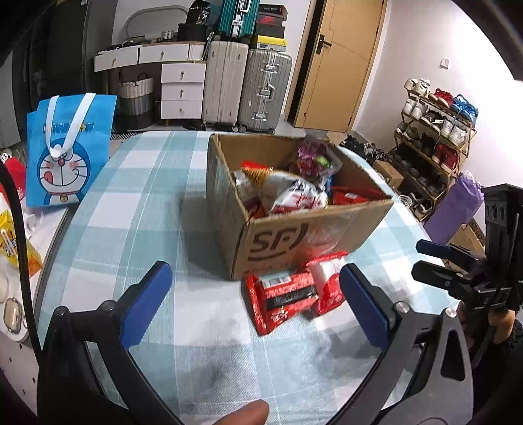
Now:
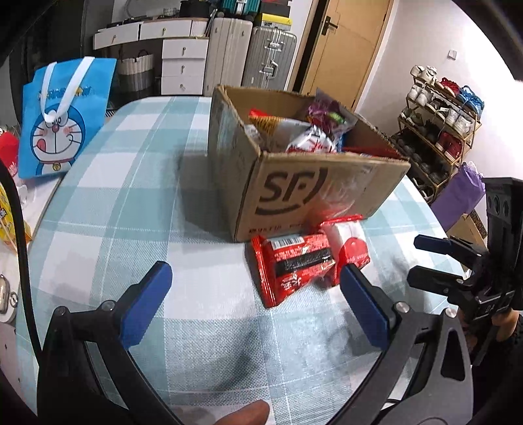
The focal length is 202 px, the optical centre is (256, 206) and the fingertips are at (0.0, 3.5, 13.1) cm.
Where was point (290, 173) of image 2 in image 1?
[274, 231]
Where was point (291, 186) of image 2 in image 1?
[276, 240]
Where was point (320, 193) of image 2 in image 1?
[305, 238]
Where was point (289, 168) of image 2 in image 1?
[273, 227]
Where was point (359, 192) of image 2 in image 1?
[342, 233]
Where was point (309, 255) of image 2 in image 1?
[295, 292]
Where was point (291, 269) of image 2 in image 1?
[279, 304]
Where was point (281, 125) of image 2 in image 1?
[269, 179]
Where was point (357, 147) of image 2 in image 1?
[345, 187]
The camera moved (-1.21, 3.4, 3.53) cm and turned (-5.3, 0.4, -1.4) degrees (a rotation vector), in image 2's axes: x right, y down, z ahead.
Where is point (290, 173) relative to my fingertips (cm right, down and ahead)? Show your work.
In image 1: (274, 231)
Lens distortion: small
Without the rotation = (274, 231) rotated by (5.3, -0.4, 1.4) degrees = (272, 213)
Parallax in y = 213 - 173 = 40 px
Pixels from centre = 213 - 206 = 7 px
Depth = (focal length * move down - pixels from centre * move ahead) / parallax = (202 * 3.4 - 7 * 3.53) / 40 = (686.8 - 24.71) / 40 = 662.09 / 40 = 16.6 cm
Right of the camera = (x - centre x) * depth / focal length = (290 - 256) * 16.6 / 202 = 2.8 cm
Down from the camera = (y - centre y) * depth / focal length = (173 - 206) * 16.6 / 202 = -2.7 cm
Offset = (right, down, depth) - fingertips = (2.8, -2.7, 16.6) - (0.0, 3.5, 13.1) = (2.8, -6.2, 3.5) cm
Is that point where the fingertips would close? no
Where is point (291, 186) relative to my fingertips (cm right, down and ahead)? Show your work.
In image 1: (276, 240)
Lens distortion: small
Without the rotation = (276, 240) rotated by (5.3, -0.4, 1.4) degrees = (274, 221)
Parallax in y = 221 - 186 = 35 px
Pixels from centre = 221 - 206 = 15 px
Depth = (focal length * move down - pixels from centre * move ahead) / parallax = (202 * 3.4 - 15 * 3.53) / 35 = (686.8 - 52.95) / 35 = 633.85 / 35 = 18.1 cm
Right of the camera = (x - centre x) * depth / focal length = (291 - 256) * 18.1 / 202 = 3.1 cm
Down from the camera = (y - centre y) * depth / focal length = (186 - 206) * 18.1 / 202 = -1.8 cm
Offset = (right, down, depth) - fingertips = (3.1, -1.8, 18.1) - (0.0, 3.5, 13.1) = (3.1, -5.3, 5.0) cm
Is that point where the fingertips would close? no
